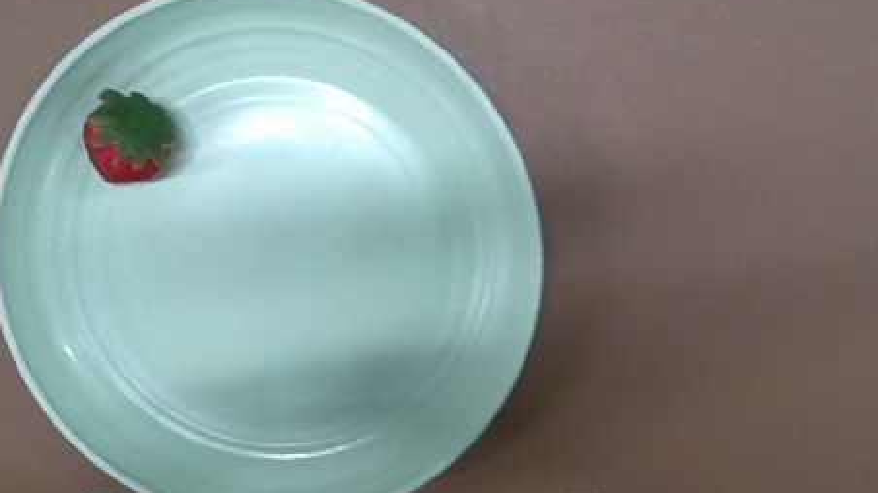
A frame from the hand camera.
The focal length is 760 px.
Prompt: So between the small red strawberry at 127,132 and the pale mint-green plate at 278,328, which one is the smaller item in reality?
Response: small red strawberry

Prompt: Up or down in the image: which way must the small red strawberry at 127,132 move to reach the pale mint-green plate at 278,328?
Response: down

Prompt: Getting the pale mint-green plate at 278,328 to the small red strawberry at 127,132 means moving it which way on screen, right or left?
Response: left

